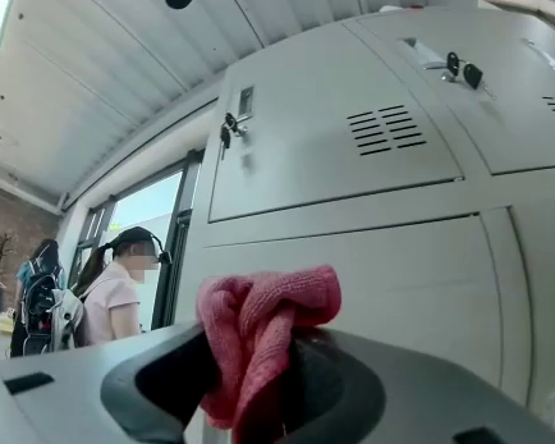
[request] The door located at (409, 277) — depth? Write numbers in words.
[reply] thirteen centimetres
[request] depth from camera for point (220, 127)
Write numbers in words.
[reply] thirty centimetres
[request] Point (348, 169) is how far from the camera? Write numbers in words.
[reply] eighteen centimetres
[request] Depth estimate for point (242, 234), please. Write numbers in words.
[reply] nineteen centimetres
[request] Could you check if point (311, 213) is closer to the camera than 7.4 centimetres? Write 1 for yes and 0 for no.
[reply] 0
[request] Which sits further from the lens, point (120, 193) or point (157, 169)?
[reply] point (120, 193)
